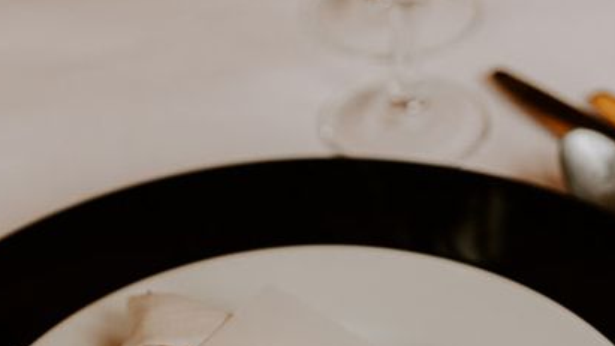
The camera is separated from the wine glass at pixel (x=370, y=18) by 84.5 centimeters.
